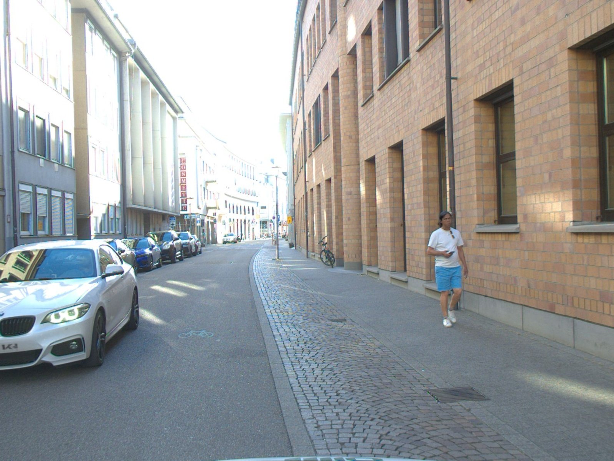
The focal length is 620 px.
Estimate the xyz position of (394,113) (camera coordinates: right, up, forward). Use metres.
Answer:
(2.23, 2.82, 15.79)

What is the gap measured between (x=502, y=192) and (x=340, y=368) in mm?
4888

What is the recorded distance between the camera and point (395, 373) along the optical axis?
22.7 feet

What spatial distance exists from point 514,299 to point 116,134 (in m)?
29.2

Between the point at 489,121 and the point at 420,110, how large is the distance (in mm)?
3291

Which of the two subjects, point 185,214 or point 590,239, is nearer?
point 590,239

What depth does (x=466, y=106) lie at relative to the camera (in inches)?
430

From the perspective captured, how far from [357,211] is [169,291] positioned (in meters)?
8.26

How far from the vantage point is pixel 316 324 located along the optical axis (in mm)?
10335

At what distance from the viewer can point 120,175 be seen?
35131mm

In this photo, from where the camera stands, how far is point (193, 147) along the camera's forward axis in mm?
68336

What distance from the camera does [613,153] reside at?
7.50 meters

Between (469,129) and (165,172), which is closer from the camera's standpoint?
(469,129)

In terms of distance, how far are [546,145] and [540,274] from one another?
1.68 m

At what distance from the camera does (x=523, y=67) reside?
8.80 meters

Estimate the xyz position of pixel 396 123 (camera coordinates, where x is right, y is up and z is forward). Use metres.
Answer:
(2.26, 2.60, 15.74)

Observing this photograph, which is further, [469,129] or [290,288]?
[290,288]

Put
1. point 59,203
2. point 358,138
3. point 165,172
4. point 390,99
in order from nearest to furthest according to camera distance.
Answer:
point 390,99, point 358,138, point 59,203, point 165,172

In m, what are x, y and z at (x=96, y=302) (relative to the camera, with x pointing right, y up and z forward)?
(-2.44, -0.80, 7.18)

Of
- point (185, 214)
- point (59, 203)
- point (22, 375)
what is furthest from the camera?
point (185, 214)

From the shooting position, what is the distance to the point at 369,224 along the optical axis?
1946 cm

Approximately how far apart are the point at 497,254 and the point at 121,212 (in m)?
28.6

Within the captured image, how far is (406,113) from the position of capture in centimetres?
1478
